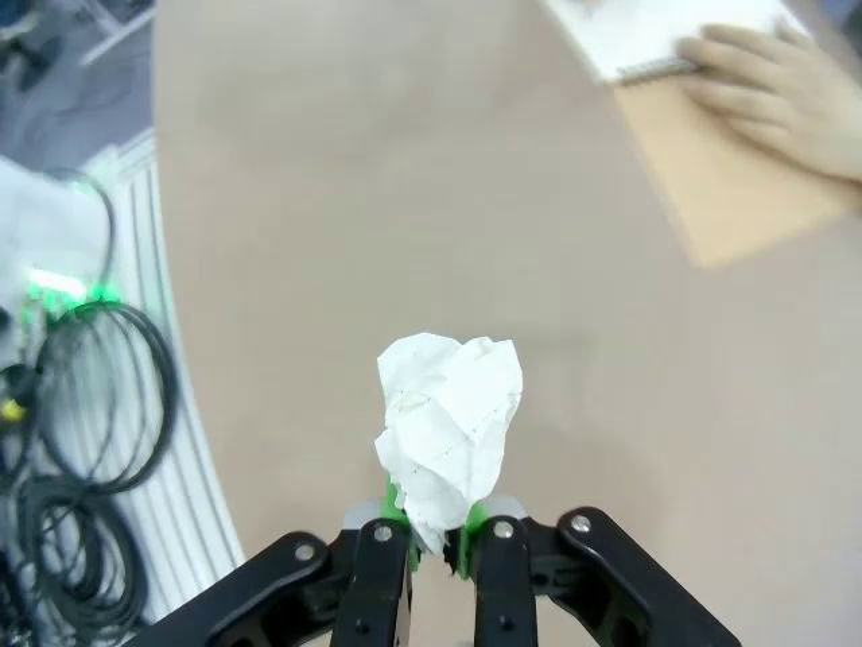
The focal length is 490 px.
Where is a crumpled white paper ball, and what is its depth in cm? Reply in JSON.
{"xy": [447, 425], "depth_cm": 10.8}
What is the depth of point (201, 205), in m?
0.32
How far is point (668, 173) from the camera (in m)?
0.27
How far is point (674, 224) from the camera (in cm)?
26.6
